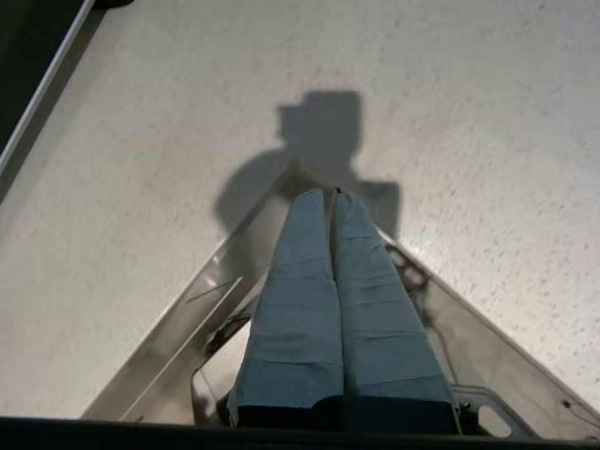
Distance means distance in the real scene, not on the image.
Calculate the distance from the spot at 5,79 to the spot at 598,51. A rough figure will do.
The spot at 5,79 and the spot at 598,51 are 476 millimetres apart.
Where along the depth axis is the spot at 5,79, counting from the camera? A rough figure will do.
The range from the camera to the spot at 5,79 is 311 millimetres.
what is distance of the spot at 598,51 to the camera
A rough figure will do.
The spot at 598,51 is at a depth of 324 millimetres.
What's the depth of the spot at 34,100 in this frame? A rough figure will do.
The camera is separated from the spot at 34,100 by 345 millimetres.
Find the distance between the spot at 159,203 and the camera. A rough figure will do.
The camera's distance to the spot at 159,203 comes out to 369 millimetres.
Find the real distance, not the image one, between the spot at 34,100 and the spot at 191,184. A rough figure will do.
The vector from the spot at 34,100 to the spot at 191,184 has a length of 157 millimetres.
